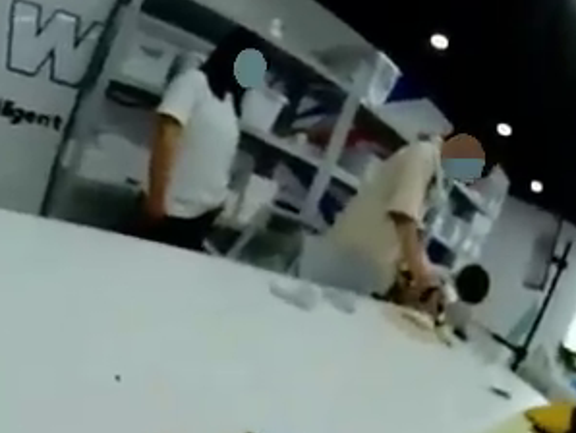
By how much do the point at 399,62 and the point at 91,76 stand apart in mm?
2767

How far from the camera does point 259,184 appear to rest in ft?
8.390

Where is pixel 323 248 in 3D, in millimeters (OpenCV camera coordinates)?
(132, 113, 1508)

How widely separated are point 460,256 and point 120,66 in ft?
12.956

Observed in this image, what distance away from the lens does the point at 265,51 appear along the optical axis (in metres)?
2.453

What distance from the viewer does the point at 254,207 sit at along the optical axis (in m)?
2.553

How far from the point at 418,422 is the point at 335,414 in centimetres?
21.6

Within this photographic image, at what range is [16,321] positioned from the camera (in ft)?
1.299

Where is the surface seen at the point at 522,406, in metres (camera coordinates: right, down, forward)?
(0.858, 0.573, 1.146)

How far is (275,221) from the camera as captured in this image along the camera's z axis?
197.6cm

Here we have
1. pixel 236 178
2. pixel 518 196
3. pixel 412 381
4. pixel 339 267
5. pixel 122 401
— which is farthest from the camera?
pixel 518 196

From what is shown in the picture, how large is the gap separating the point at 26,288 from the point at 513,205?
223.04 inches

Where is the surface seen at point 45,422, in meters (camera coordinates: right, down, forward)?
(-0.204, 0.173, 0.274)

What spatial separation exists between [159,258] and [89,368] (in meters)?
0.530

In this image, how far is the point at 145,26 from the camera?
224.9 cm

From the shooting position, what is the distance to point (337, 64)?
10.299 feet

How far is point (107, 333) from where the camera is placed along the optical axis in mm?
478

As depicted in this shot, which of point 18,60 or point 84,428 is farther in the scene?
point 18,60

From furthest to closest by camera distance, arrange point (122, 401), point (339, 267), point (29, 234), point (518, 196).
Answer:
1. point (518, 196)
2. point (339, 267)
3. point (29, 234)
4. point (122, 401)

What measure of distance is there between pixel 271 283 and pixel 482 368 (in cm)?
96.7

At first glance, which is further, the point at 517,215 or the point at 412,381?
the point at 517,215

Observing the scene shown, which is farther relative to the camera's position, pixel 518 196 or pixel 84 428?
pixel 518 196

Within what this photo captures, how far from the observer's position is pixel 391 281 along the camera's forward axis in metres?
1.795
